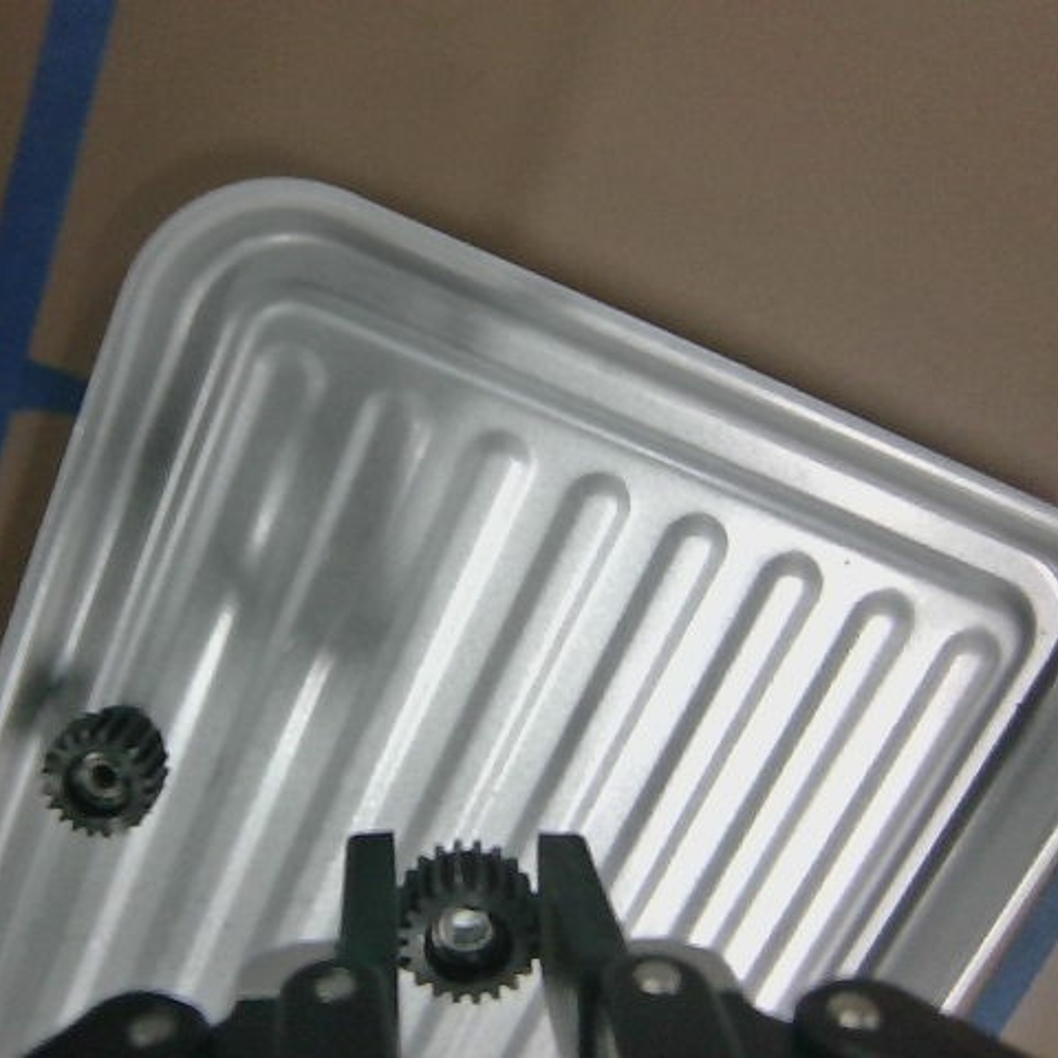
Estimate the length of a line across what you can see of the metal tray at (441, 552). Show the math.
Actual size: about 21.6 cm
Edges: (23, 593), (1014, 923)
Apparent size = sqrt((1014 - 23)^2 + (923 - 593)^2) = 1045 px
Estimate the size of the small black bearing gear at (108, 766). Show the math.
Actual size: about 2.3 cm
Edges: (65, 818), (149, 718)
Apparent size = sqrt((149 - 65)^2 + (818 - 718)^2) = 131 px
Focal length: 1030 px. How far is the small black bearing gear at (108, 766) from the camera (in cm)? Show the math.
Distance from the camera = focal length * actual size / apparent size = 1030 * 2.3 / 131 = 18.1 cm
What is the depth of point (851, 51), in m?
0.173
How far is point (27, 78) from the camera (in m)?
0.170
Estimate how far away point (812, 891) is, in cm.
21.5
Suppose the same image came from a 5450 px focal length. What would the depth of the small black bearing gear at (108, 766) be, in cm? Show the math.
Distance from the camera = focal length * actual size / apparent size = 5450 * 2.3 / 131 = 95.7 cm
